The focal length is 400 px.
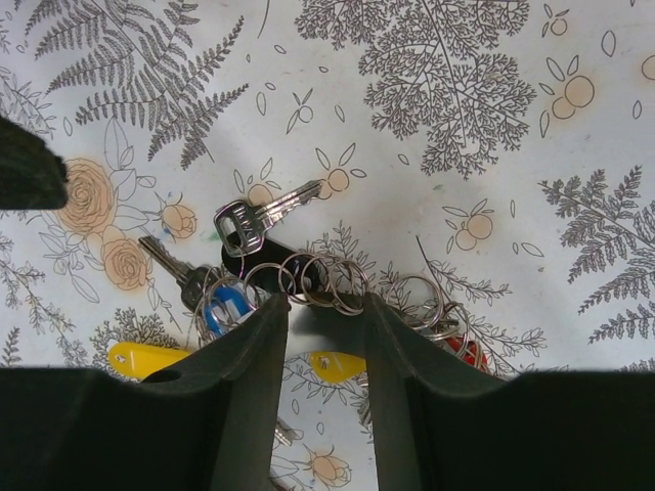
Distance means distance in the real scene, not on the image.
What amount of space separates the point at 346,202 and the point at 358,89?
0.046 m

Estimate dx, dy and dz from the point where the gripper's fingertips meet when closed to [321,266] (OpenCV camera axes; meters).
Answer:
(-0.001, -0.012, 0.029)

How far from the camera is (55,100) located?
201 mm

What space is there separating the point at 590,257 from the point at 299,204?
118 millimetres

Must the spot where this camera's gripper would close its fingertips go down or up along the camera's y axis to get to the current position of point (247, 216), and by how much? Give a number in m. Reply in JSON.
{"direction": "up", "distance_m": 0.034}

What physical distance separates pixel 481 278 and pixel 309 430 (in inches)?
4.22

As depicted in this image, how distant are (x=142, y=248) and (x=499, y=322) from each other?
170 mm

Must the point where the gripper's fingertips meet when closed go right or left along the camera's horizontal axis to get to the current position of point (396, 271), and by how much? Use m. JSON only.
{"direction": "right", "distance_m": 0.031}

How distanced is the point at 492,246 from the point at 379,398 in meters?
0.089

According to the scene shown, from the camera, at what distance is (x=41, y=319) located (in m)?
0.223

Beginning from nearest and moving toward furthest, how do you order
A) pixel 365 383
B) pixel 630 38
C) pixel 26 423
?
pixel 26 423 → pixel 630 38 → pixel 365 383

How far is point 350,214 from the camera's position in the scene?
173mm

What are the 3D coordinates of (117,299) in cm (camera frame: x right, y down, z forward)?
(-11.0, 2.6, 20.8)

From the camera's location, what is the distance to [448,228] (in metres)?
0.164

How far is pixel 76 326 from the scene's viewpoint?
8.57 inches

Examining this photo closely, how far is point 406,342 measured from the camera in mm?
96

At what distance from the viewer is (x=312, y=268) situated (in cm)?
17.7

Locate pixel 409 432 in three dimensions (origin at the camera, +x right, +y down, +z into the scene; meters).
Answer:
(0.013, 0.029, 0.063)

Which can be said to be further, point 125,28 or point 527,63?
point 125,28

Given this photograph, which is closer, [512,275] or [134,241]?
[512,275]

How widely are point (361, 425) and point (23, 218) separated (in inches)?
8.22

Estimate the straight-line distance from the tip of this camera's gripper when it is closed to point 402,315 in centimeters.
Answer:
4.2

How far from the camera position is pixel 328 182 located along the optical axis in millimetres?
173

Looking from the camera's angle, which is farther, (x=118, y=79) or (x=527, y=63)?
(x=118, y=79)

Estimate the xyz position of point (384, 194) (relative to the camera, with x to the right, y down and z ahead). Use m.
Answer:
(0.024, -0.023, 0.168)

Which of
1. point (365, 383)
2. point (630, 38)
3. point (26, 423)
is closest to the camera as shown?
point (26, 423)

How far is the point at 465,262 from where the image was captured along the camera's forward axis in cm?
16.4
